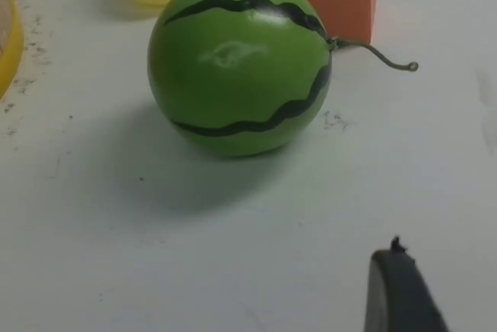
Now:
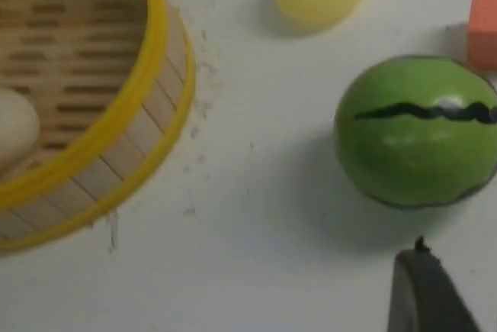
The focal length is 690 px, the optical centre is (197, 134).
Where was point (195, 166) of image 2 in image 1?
[3, 132]
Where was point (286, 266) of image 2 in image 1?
[89, 226]
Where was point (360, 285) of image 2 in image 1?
[171, 240]
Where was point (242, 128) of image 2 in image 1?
[62, 97]
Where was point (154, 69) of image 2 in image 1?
out of view
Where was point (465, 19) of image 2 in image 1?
hidden
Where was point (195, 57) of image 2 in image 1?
[24, 35]
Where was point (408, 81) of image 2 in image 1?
out of view
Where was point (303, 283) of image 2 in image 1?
[105, 242]
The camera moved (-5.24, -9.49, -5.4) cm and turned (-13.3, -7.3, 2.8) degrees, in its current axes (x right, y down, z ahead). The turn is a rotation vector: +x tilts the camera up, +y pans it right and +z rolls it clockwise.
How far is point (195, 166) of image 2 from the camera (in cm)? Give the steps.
In image 1: (3, 132)
Lens distortion: small
Without the rotation = (3, 132) rotated by (13.3, 7.3, -2.8) degrees = (88, -22)
Parallax in y = -22 - 166 = -188 px
Pixels from centre = -22 - 134 = -156 px
Depth = (focal length · move down - pixels from centre · move ahead) / parallax = (690 · (-9.49) - (-156) · (-5.4)) / (-188) = (-6548.1 - 842.4) / (-188) = -7390.5 / (-188) = 39.3 cm
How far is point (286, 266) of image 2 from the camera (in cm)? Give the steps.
In image 1: (89, 226)
Lens distortion: small
Without the rotation = (89, 226) rotated by (13.3, 7.3, -2.8) degrees = (179, 68)
Parallax in y = 68 - 266 = -198 px
Pixels from centre = 68 - 134 = -66 px
Depth = (focal length · move down - pixels from centre · move ahead) / parallax = (690 · (-9.49) - (-66) · (-5.4)) / (-198) = (-6548.1 - 356.4) / (-198) = -6904.5 / (-198) = 34.9 cm
